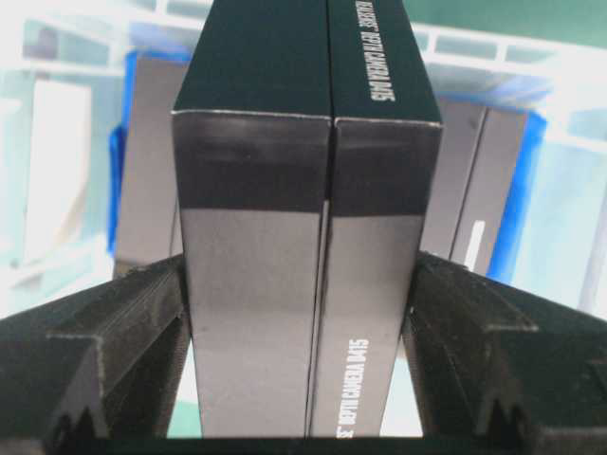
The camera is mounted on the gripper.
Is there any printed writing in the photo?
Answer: Yes, there is printed writing in the photo.
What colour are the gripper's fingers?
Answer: The gripper's fingers are black.
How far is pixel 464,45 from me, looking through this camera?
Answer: 27 cm
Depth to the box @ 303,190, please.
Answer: 11 cm
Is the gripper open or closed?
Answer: The gripper is closed around what it is holding.
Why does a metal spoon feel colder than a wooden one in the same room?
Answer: Metal conducts heat away from your hand faster than wood does.
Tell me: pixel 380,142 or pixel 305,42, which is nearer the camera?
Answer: pixel 380,142
